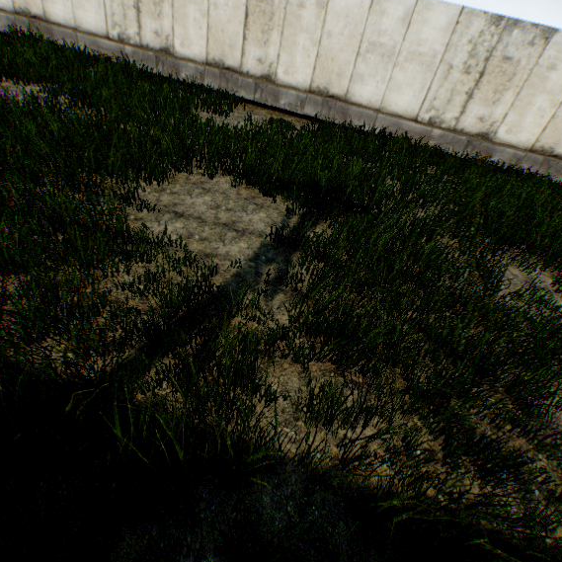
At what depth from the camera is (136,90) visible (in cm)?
884

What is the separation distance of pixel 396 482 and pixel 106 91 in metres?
9.50

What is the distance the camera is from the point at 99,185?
4.63 meters

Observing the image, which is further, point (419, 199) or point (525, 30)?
point (525, 30)

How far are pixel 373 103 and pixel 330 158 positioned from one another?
490 centimetres

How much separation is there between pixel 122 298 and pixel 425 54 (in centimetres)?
1072

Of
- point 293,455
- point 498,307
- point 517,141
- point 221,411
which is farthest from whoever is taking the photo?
point 517,141

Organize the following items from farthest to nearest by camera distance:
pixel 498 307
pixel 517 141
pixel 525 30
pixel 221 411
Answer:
1. pixel 517 141
2. pixel 525 30
3. pixel 498 307
4. pixel 221 411

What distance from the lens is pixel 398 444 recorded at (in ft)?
9.15

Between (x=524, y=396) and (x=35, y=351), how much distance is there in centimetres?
457

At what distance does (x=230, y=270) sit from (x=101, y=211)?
6.32 ft

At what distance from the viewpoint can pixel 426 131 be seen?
1024 cm

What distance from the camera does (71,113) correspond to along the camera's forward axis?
5856 millimetres

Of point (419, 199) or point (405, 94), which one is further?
point (405, 94)

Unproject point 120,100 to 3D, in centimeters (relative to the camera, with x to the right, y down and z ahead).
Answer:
(-395, -442, 757)

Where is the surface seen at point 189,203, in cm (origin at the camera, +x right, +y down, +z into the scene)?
(-151, -127, 513)

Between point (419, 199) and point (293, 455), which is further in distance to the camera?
point (419, 199)

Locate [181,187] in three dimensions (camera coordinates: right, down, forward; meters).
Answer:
(-1.76, -1.66, 5.51)

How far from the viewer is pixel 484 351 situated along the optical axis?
138 inches

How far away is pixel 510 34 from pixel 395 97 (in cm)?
314

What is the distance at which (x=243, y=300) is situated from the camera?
356 centimetres

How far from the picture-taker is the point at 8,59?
338 inches

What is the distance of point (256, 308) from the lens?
11.9 ft
